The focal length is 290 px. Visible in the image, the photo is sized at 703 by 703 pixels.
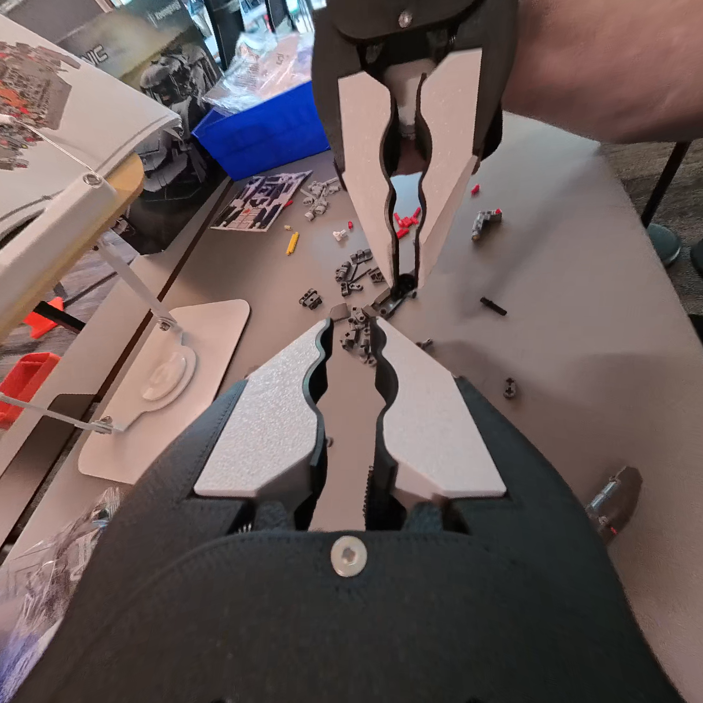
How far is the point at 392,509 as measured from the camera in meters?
0.20

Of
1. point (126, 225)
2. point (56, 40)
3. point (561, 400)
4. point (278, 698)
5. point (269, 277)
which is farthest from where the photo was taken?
point (56, 40)

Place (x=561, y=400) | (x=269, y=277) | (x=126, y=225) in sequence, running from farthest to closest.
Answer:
(x=126, y=225), (x=269, y=277), (x=561, y=400)

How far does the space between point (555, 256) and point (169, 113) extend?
16.38 inches

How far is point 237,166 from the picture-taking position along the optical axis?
58.6 cm

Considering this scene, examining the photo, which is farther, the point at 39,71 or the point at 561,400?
the point at 39,71

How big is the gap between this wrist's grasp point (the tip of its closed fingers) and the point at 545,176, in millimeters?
305

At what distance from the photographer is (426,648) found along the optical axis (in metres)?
0.04

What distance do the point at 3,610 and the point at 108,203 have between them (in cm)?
36.8

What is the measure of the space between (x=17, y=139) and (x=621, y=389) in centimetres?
48.3

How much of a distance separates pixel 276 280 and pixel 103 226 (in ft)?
0.57

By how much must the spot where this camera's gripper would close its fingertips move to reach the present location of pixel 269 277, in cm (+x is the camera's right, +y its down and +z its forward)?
(-10.9, -8.3, 24.1)

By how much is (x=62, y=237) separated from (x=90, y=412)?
0.26 metres

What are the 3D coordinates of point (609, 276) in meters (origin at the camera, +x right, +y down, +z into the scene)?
(0.199, -0.058, 0.227)

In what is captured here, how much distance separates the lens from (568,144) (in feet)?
1.05

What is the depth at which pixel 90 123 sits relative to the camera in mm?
271

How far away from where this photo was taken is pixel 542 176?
0.31 metres

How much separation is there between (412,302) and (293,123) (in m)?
0.43

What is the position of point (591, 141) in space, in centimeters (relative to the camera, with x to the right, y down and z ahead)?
(25.2, -22.1, 31.0)

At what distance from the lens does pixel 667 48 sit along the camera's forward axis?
19.4cm

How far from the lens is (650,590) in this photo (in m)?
0.14

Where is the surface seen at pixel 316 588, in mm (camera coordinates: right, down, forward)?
(-5, 37, 45)

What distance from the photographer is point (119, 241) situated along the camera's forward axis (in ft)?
9.41

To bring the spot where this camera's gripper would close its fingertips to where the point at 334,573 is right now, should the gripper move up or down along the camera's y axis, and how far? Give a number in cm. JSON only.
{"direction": "down", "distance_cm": 5.1}

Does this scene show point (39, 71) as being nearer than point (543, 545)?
No

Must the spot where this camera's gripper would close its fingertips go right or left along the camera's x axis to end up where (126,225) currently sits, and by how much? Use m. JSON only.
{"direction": "left", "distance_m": 0.397}

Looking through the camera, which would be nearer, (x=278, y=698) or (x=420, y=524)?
(x=278, y=698)
